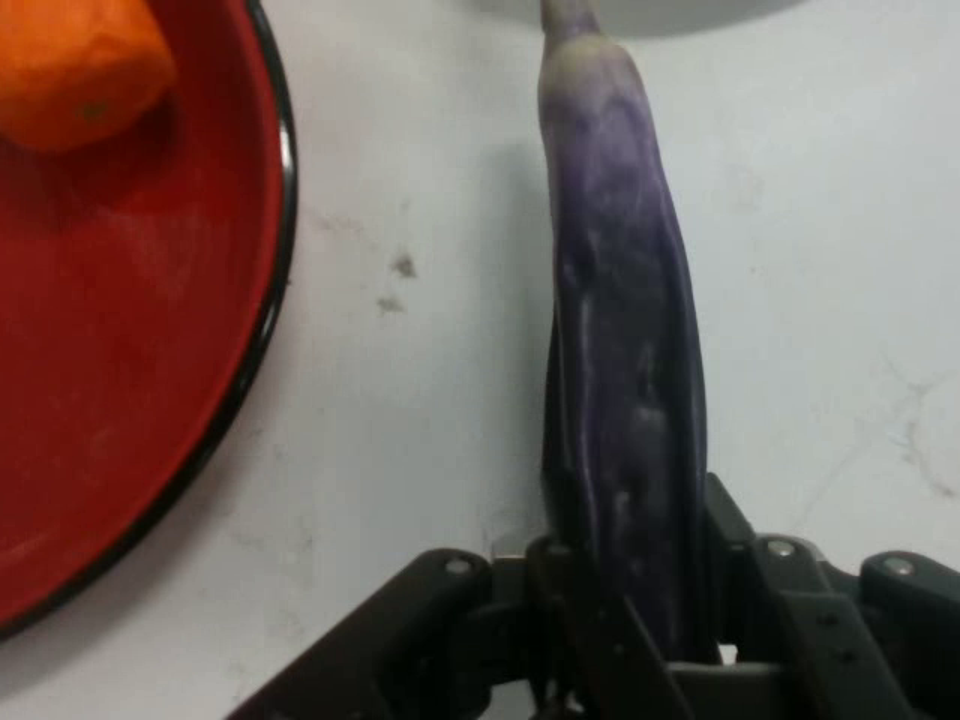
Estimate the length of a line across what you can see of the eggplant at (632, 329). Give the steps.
Physical size ≈ 2.6 cm
Edge pixels: (555, 332), (696, 327)
Size in the image = √((696 − 555)² + (332 − 327)²) = 141 px
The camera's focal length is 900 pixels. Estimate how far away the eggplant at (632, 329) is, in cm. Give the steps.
Depth = focal length × physical size ÷ size in the image = 900 × 2.6 ÷ 141 = 16.6 cm
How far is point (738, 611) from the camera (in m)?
0.142
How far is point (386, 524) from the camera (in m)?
0.252
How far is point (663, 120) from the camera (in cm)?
26.3
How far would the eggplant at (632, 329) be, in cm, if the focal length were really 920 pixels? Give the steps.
Depth = focal length × physical size ÷ size in the image = 920 × 2.6 ÷ 141 = 17.0 cm
